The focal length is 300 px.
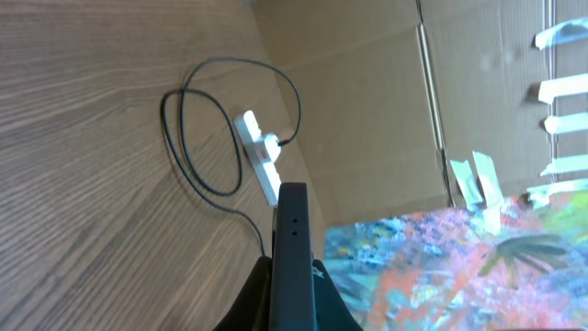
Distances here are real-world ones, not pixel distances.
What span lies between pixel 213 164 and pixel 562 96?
950 millimetres

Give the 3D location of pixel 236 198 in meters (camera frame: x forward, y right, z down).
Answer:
(0.527, -0.103, 0.056)

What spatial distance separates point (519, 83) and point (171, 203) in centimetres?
94.0

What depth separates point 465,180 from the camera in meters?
0.964

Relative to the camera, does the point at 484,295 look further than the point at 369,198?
Yes

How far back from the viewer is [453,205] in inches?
39.73

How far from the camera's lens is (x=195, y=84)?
0.486 m

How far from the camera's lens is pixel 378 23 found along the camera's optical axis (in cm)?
82.5

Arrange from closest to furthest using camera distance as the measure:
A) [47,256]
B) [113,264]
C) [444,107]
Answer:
[47,256] < [113,264] < [444,107]

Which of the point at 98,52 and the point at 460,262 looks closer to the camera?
the point at 98,52

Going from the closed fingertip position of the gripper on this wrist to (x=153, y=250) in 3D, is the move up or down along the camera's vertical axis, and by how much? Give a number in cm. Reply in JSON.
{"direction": "down", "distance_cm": 5.8}

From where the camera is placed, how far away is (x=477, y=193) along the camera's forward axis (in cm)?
97.4

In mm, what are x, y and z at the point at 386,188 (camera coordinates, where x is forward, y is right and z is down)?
(1031, 315, 79)

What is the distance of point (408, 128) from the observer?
0.930 metres

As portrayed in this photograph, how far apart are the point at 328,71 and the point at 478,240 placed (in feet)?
2.593

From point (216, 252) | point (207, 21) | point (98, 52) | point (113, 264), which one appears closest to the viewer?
point (113, 264)

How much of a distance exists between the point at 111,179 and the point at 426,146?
88.5cm

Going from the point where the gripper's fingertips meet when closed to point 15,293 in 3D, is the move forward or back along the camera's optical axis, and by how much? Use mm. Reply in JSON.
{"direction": "forward", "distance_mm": 108}

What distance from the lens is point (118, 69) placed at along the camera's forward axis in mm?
338

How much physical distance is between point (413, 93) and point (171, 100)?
715 millimetres

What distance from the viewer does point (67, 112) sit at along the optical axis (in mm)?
268

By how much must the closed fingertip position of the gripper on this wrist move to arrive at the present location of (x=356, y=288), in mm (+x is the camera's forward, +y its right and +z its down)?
(1155, 261, 479)

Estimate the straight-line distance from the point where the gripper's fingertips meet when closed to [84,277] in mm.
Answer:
241

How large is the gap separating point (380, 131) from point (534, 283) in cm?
82.0

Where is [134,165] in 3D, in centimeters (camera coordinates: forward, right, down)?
(32.7, -17.6, -0.1)

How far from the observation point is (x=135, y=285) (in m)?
0.293

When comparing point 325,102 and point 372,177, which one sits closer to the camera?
point 325,102
